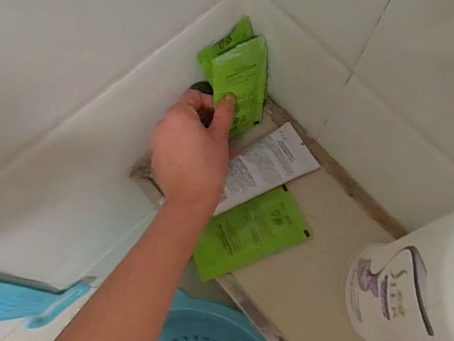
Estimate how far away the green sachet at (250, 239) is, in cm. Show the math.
Edge pixels: (192, 256), (300, 211)
Physical span ≈ 12.1 cm
Span in the image = √((300 − 192)² + (256 − 211)²) = 117 px
Focal length ≈ 390 px
Depth = focal length × physical span / span in the image = 390 × 12.1 / 117 = 40.3 cm
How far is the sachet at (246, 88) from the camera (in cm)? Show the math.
Edge pixels: (240, 44), (237, 135)
Physical span ≈ 9.1 cm
Span in the image = √((240 − 237)² + (135 − 44)²) = 91 px
Depth = focal length × physical span / span in the image = 390 × 9.1 / 91 = 39.0 cm
